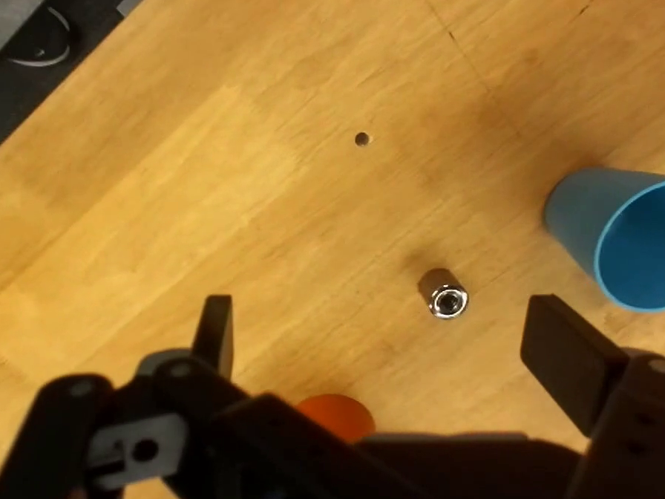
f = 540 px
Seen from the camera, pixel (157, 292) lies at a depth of 15 inches.
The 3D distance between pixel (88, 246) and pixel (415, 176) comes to 9 inches.
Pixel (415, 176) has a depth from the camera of 15 inches.
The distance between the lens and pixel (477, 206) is 15 inches.
